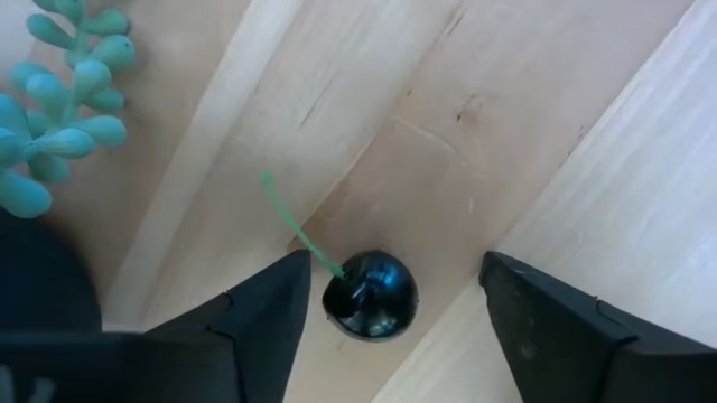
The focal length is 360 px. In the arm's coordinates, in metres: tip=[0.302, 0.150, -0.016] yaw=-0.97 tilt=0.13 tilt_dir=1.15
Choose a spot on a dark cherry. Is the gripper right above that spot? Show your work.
Dark cherry: at (370, 293)
Where the gripper would land: (395, 268)
Gap right in the picture: about -0.006 m
Gap up in the picture: about 0.003 m
Picture right, in the arm's axes = (cos(yaw), sin(yaw)) = (cos(-0.97), sin(-0.97)) = (0.565, -0.825)
Picture up, in the arm's axes = (-sin(yaw), cos(yaw)) = (0.825, 0.565)
Move = gap right * picture right + gap up * picture up = -0.006 * (0.565, -0.825) + 0.003 * (0.825, 0.565) = (-0.001, 0.007) m
New position = tip + move = (0.302, 0.150) + (-0.001, 0.007) = (0.301, 0.157) m
Length of the move = sqrt((-0.001)^2 + 0.007^2) = 0.007 m
Lined up (within 0.02 m)? 0.007 < 0.02, so yes
